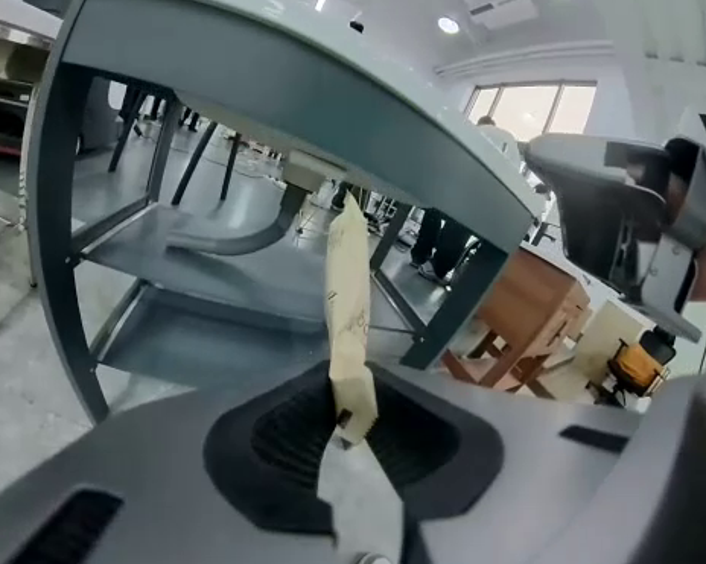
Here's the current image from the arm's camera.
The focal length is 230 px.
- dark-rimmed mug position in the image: No dark-rimmed mug visible.
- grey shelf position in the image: (204, 251)
